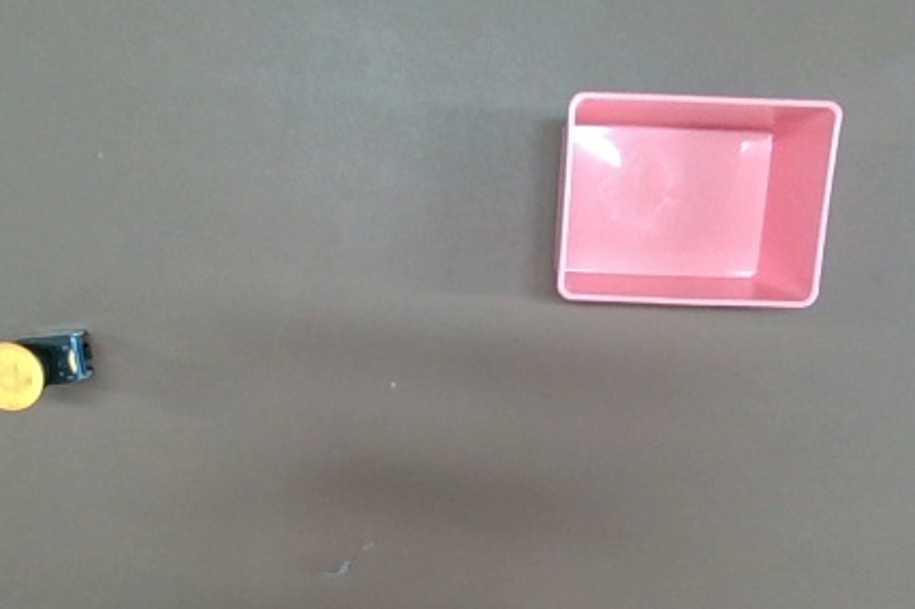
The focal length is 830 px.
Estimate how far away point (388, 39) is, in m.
0.489
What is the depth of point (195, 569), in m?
0.575
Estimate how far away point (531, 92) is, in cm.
49.6
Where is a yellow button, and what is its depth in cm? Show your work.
Location: (9, 372)
Endpoints: (8, 342), (8, 409)
Span in pixels = 409 - 342 = 67 px
Physical span ≈ 3.8 cm
Depth = focal length × physical span / span in pixels = 830 × 3.8 / 67 = 47.1 cm
